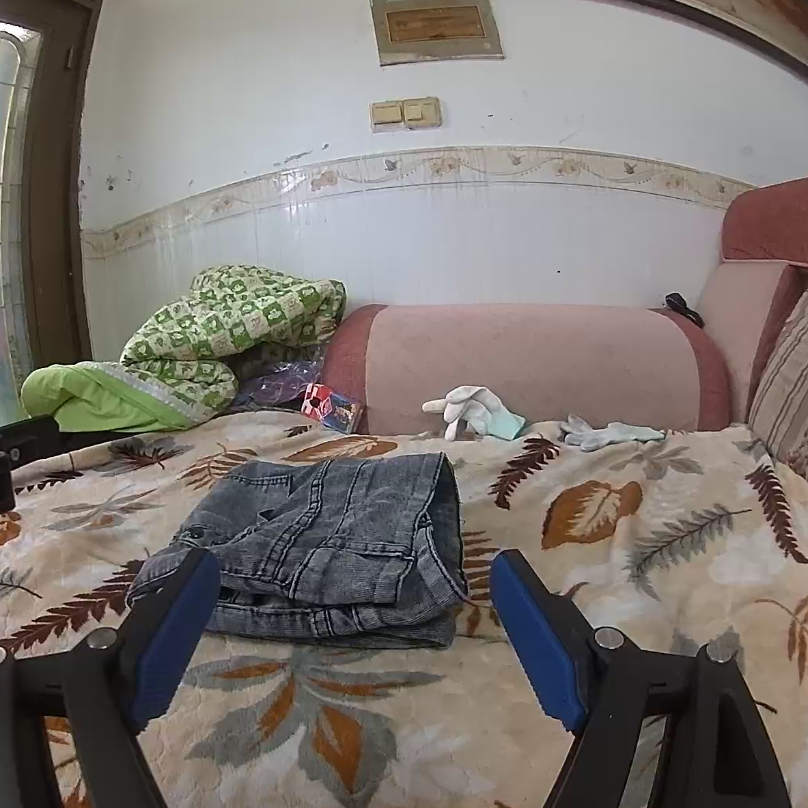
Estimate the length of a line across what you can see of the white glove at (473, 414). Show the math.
Physical size ≈ 7.4 cm
Edge pixels: (473, 386), (473, 431)
Apparent size = 431 - 386 = 45 px
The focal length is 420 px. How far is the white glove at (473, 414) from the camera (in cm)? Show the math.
Depth = focal length * physical size / apparent size = 420 * 7.4 / 45 = 69.1 cm
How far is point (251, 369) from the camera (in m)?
0.854
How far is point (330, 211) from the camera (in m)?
0.932
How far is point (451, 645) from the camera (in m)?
0.250
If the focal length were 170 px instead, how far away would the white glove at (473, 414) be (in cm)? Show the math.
Depth = focal length * physical size / apparent size = 170 * 7.4 / 45 = 28.0 cm
